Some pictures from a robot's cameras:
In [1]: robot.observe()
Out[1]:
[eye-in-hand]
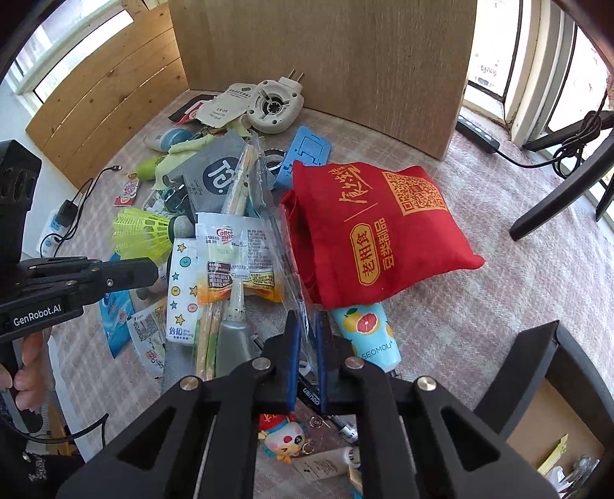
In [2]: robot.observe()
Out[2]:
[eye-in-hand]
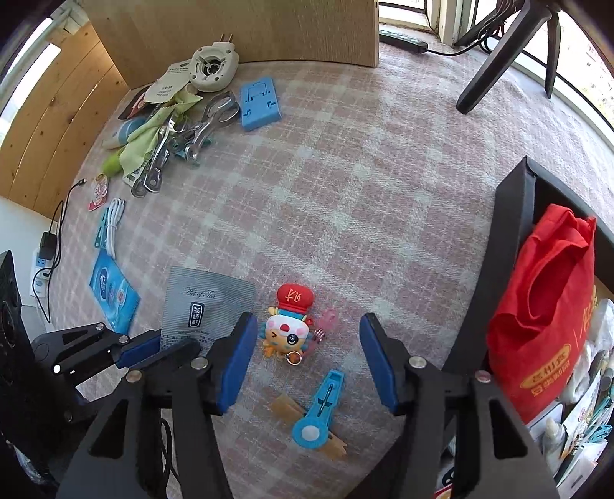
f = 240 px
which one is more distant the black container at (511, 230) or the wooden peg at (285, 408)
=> wooden peg
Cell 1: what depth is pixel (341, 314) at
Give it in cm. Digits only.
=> 13.9
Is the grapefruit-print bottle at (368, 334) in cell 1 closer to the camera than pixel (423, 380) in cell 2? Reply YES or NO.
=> NO
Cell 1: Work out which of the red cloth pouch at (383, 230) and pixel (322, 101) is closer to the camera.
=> red cloth pouch at (383, 230)
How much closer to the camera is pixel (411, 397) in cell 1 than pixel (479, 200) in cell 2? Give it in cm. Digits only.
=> 7.2
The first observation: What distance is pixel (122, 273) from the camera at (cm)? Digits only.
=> 12.1
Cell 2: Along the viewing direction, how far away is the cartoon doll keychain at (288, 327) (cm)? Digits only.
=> 13.1
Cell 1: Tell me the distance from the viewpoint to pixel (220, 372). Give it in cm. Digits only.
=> 12.4
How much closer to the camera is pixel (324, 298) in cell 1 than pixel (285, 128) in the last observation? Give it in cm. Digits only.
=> 5.2
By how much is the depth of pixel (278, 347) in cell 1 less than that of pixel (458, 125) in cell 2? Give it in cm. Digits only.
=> 5.7
